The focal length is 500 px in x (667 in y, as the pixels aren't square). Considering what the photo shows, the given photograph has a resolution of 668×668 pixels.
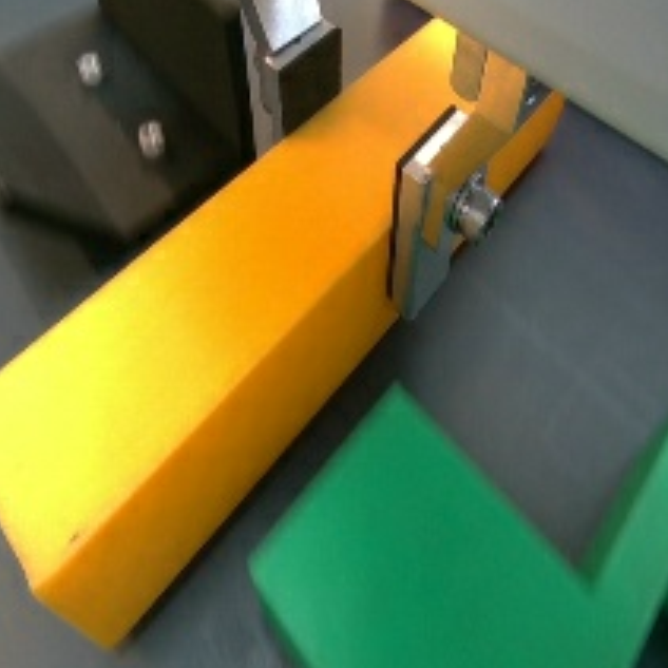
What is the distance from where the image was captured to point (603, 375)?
0.15 m

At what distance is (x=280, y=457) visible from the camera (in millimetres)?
140

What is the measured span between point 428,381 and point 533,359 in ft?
0.11

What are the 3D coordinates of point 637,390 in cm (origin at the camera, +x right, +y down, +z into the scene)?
(9.3, 1.3, 14.9)

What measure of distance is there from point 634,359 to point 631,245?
0.04m

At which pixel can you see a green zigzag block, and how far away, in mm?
(511, 580), 94 mm

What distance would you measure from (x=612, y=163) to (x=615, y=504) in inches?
4.57

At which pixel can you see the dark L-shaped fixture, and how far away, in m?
(77,90), 0.208 m

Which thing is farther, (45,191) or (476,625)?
(45,191)

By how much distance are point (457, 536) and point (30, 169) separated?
150 millimetres

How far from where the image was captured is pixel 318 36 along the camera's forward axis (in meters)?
0.13

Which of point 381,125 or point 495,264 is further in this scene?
point 495,264

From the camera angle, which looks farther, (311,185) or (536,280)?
(536,280)

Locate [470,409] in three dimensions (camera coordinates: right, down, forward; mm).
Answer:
(40, 17, 147)

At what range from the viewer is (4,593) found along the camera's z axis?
123 millimetres

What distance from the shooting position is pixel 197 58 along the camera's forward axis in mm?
183

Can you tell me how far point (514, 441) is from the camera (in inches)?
5.59

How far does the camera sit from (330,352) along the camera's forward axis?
0.414ft

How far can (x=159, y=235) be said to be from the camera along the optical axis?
0.18 metres
